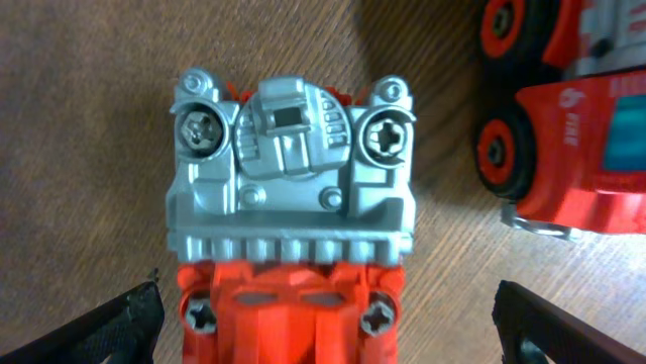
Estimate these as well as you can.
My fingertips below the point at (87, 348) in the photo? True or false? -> false
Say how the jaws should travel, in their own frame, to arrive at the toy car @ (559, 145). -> right: 2.6 inches, up: 1.7 inches, forward: 0.6 inches
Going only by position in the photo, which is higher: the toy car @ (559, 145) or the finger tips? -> the toy car @ (559, 145)
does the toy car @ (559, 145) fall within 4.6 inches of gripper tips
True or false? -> true
